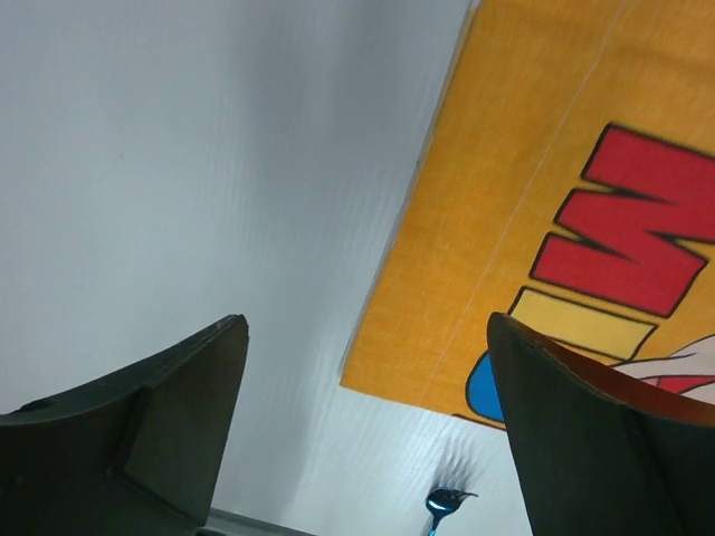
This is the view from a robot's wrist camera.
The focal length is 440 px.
### Looking at this photo, is the point at (423, 486) farther from the camera than the point at (348, 257)?
A) No B) Yes
B

### Quick one: the point at (194, 261) or the point at (60, 337), which is farther out from the camera?
A) the point at (194, 261) B) the point at (60, 337)
B

### The point at (148, 312) is how far from the camera?
A) 21 inches B) 44 inches C) 10 inches
C

